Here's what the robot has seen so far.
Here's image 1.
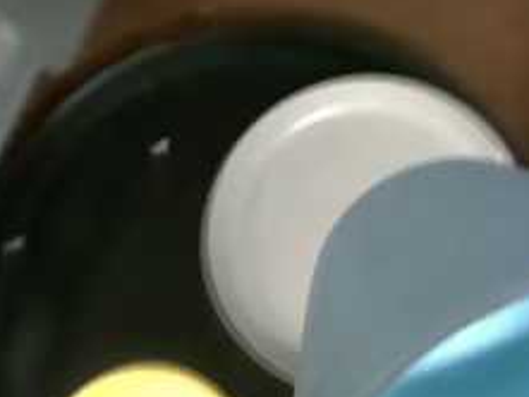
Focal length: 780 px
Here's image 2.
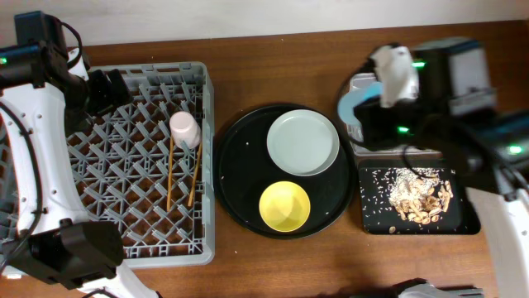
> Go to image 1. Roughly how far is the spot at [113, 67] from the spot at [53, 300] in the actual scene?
15.4 centimeters
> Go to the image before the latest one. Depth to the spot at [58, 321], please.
48.9 centimeters
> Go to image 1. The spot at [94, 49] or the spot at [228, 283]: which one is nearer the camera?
the spot at [228, 283]
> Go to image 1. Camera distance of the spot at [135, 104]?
51.9 centimeters
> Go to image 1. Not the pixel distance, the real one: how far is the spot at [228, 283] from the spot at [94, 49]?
19.7 centimeters
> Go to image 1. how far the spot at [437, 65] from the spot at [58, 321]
28.3 centimeters
